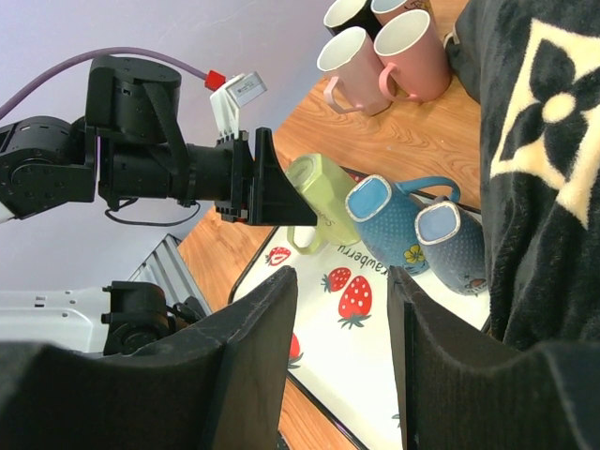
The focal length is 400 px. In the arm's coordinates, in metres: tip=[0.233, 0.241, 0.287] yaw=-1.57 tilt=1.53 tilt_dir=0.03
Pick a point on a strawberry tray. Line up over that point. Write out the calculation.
Strawberry tray: pixel (339, 352)
Going straight down, the gripper lands at: (508, 417)
Offset right in the picture ≈ -0.168 m
Offset up in the picture ≈ 0.085 m
Picture right, in the arm's axes = (cos(yaw), sin(yaw)) = (cos(-1.57), sin(-1.57)) = (0.001, -1.000)
Picture up, in the arm's axes = (-sin(yaw), cos(yaw)) = (1.000, 0.001)
Move = offset right × picture right + offset up × picture up = -0.168 × (0.001, -1.000) + 0.085 × (1.000, 0.001) = (0.085, 0.168) m
New position = tip + move = (0.233, 0.241) + (0.085, 0.168) = (0.318, 0.409) m
Length of the move = √(0.085² + 0.168²) = 0.188 m
Lined up already (within 0.02 m)? 0.188 ≥ 0.02, so no
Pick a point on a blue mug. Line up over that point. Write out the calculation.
Blue mug: pixel (384, 208)
Going straight down, the gripper lands at: (508, 417)
Offset right in the picture ≈ -0.054 m
Offset up in the picture ≈ 0.169 m
Picture right, in the arm's axes = (cos(yaw), sin(yaw)) = (cos(-1.57), sin(-1.57)) = (0.001, -1.000)
Picture up, in the arm's axes = (-sin(yaw), cos(yaw)) = (1.000, 0.001)
Move = offset right × picture right + offset up × picture up = -0.054 × (0.001, -1.000) + 0.169 × (1.000, 0.001) = (0.169, 0.054) m
New position = tip + move = (0.233, 0.241) + (0.169, 0.054) = (0.402, 0.295) m
Length of the move = √(0.169² + 0.054²) = 0.177 m
Lined up already (within 0.02 m)? 0.177 ≥ 0.02, so no
